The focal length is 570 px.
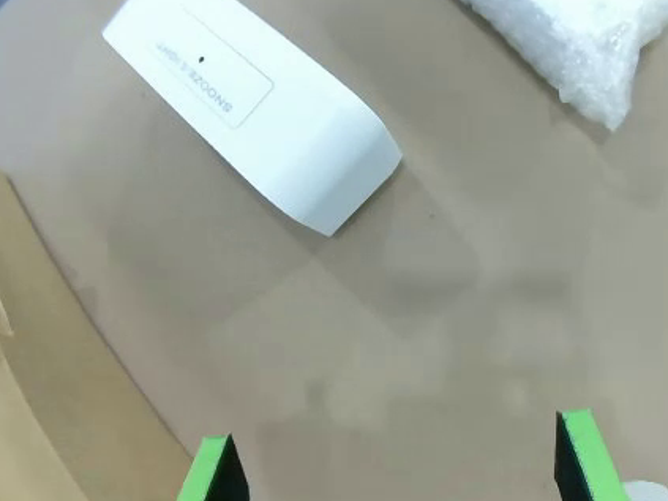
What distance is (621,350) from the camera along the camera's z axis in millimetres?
221

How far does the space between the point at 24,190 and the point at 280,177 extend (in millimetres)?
209

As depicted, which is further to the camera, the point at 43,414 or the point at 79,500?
the point at 79,500

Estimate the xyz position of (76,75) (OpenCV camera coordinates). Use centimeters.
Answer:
(-15.8, -10.7, 31.6)

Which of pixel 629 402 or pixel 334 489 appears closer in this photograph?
pixel 629 402

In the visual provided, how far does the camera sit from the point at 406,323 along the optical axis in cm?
24.7

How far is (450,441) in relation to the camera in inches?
9.24

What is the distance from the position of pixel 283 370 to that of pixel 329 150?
11.1 centimetres

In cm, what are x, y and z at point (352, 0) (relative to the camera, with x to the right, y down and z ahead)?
(0.8, -12.8, 27.6)

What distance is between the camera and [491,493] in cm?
22.7

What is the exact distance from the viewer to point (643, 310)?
22.1cm

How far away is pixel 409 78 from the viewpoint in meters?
0.262

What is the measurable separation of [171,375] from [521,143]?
0.199 m

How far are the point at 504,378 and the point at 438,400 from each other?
3.0 centimetres

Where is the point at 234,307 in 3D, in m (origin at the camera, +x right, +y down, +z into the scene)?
(-0.047, 0.026, 0.268)

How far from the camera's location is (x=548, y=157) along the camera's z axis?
0.789 ft

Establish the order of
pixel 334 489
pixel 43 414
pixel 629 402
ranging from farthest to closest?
pixel 334 489, pixel 629 402, pixel 43 414

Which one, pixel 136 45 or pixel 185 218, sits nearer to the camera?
pixel 136 45

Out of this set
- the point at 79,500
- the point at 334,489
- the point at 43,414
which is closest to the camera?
the point at 43,414

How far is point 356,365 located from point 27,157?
237 mm

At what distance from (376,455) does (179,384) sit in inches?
4.02

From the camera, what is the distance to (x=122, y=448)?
0.735 ft

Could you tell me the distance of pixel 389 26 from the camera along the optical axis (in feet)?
0.882
